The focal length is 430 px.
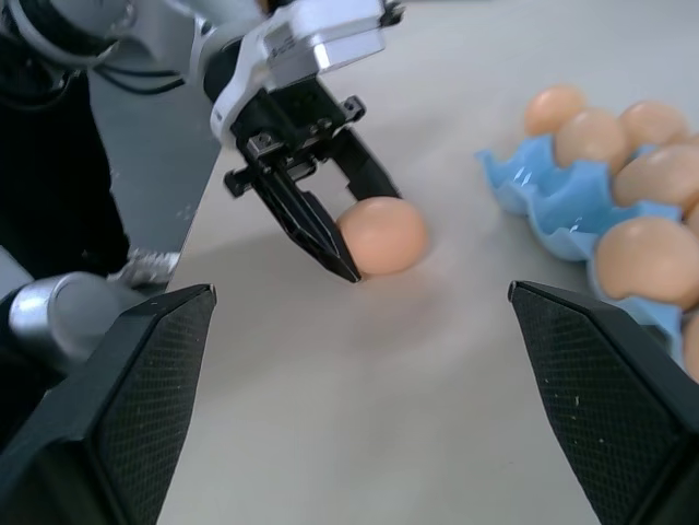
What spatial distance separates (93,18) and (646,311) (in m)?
0.328

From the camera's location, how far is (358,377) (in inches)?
7.88

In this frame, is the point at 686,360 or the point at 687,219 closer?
the point at 686,360

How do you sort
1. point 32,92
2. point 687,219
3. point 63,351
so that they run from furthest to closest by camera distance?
point 63,351 → point 32,92 → point 687,219

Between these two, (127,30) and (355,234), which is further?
(127,30)

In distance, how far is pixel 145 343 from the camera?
68 millimetres

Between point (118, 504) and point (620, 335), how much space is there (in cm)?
8.0

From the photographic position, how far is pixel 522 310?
0.099m

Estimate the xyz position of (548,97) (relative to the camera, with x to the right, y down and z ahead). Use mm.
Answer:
(154, -121, 319)

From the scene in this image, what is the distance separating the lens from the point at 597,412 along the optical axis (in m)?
0.070

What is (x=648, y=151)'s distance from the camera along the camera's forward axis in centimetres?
25.7

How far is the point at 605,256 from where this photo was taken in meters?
0.197

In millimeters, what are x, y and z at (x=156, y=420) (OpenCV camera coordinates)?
(-30, 26, 69)

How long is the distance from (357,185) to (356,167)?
0.035 ft

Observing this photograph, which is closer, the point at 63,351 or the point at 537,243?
the point at 537,243

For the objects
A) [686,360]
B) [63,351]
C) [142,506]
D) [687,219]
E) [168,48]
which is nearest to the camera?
[142,506]

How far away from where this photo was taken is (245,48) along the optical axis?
20.3cm

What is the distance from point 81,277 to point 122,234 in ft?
2.477

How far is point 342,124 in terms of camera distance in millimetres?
250

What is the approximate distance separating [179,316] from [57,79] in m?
0.303

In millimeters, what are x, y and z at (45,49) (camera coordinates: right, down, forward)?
(-184, -129, 263)

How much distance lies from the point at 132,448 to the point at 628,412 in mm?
73

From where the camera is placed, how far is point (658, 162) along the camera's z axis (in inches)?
9.05
